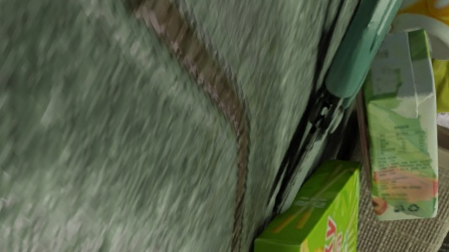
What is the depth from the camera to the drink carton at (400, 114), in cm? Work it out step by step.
Edge pixels: (393, 32), (403, 219)
Physical size across the view ≈ 11.4 cm
Apparent size = √((403 − 393)² + (219 − 32)²) = 187 px
Focal length ≈ 910 px
Depth = focal length × physical size / apparent size = 910 × 11.4 / 187 = 55.5 cm
